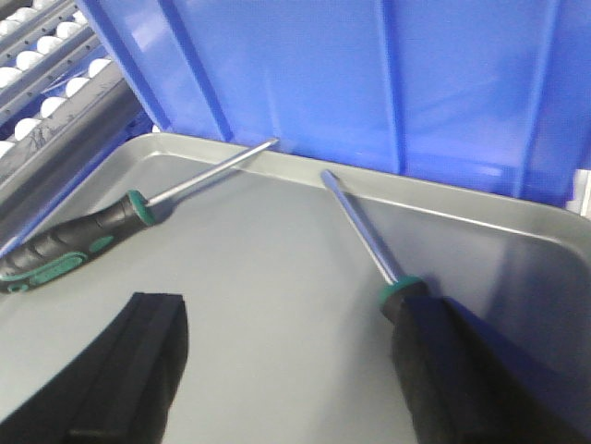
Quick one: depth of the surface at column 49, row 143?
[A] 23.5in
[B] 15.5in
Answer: B
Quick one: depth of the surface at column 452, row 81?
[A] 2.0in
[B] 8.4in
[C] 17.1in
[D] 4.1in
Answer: B
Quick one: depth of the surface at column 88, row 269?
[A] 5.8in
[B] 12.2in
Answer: B
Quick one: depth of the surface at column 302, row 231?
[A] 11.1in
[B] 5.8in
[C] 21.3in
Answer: A
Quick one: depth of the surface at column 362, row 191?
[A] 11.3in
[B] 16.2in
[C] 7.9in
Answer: A
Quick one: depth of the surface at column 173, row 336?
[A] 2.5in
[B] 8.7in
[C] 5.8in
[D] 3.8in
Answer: D
